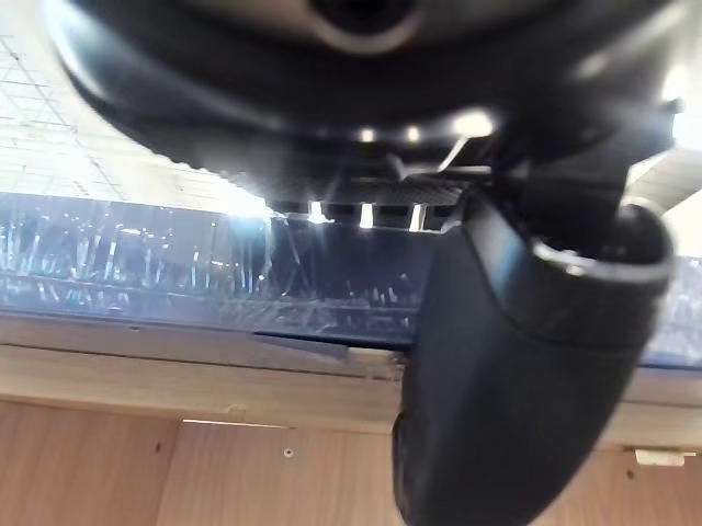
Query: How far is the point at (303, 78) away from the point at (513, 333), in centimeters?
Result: 4.6
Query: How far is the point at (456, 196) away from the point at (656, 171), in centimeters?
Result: 22.4
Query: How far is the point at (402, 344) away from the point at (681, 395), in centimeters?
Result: 7.9
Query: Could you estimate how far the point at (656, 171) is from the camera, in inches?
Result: 8.1
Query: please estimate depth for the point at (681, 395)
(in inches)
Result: 3.4
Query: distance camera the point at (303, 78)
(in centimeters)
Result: 4.5
